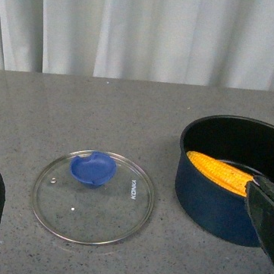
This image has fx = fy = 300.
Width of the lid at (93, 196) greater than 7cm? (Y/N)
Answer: Y.
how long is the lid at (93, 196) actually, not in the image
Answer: Roughly 17.0cm at its longest.
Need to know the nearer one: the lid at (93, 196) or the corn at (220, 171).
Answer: It's the corn.
